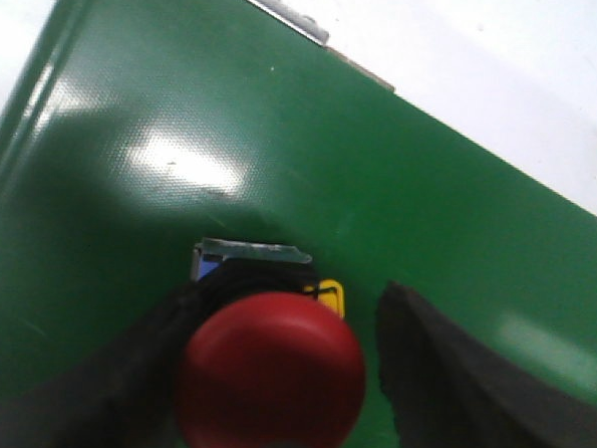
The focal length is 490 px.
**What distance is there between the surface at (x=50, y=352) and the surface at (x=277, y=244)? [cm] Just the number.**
7.8

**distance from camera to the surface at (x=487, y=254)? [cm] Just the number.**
20.6

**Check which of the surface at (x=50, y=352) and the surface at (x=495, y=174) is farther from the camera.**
surface at (x=495, y=174)

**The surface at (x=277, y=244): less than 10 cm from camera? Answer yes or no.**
No

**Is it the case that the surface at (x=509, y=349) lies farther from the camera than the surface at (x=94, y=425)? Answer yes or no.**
Yes

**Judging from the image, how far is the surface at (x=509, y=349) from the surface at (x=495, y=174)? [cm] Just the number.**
7.7

